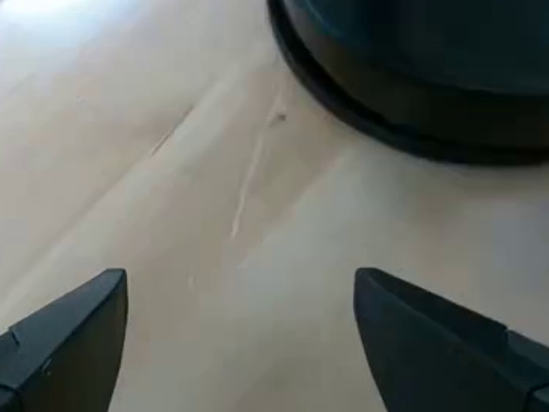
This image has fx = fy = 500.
Tell me the distance between the camera and the spot at pixel 83,9.
Roughly 166 millimeters
Tell me the distance between the camera and the spot at pixel 279,78.
Roughly 154 millimeters
Tell me the distance between the camera and the spot at pixel 438,149.
Roughly 142 millimeters
Tell me the distance between the camera and the spot at pixel 9,339.
Roughly 67 millimeters
